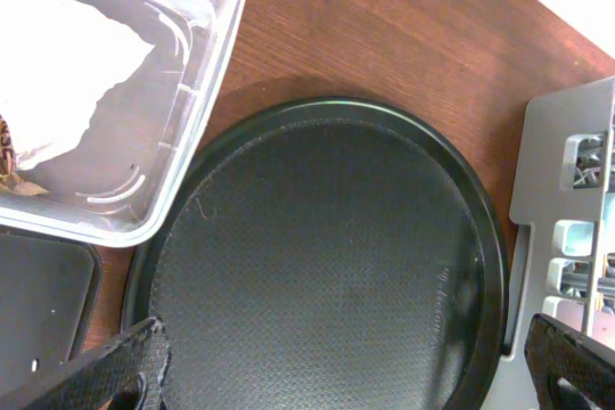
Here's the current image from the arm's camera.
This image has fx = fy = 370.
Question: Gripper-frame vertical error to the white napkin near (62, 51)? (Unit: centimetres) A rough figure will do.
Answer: up 6 cm

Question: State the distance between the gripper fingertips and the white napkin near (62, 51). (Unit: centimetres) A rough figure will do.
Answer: 25 cm

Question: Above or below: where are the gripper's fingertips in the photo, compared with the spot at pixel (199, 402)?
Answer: above

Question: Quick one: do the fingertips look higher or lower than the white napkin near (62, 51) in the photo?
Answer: lower

